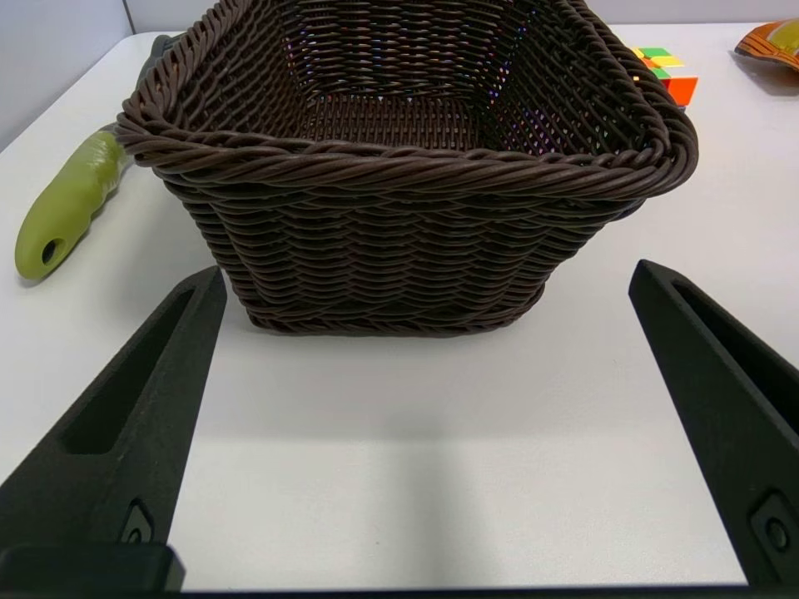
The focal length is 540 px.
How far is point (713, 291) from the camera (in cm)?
27.2
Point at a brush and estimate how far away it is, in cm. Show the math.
Position in the image: (66, 209)
Edge pixels: (48, 184), (92, 218)
Size in pixels = sqrt((92 - 48)^2 + (218 - 184)^2) = 56 px
Physical size: about 3.0 cm
Distance = focal length * physical size / size in pixels = 540 * 3.0 / 56 = 28.9 cm
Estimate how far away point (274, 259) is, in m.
0.20
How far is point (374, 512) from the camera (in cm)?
18.7
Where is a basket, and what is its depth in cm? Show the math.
Position in the image: (403, 167)
Edge pixels: (151, 168), (695, 168)
Size in pixels = 695 - 151 = 544 px
Physical size: about 17.0 cm
Distance = focal length * physical size / size in pixels = 540 * 17.0 / 544 = 16.9 cm
